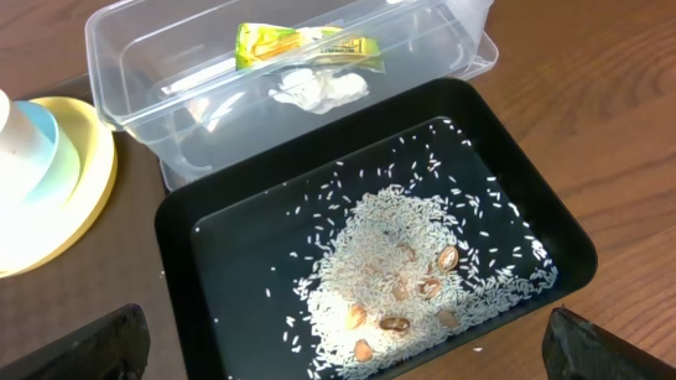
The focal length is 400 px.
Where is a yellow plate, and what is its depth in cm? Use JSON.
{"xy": [76, 215], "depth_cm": 34.2}
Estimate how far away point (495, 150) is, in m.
0.311
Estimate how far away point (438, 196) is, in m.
0.318
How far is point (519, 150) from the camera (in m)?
0.289
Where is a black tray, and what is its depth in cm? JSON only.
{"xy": [229, 233], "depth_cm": 32.8}
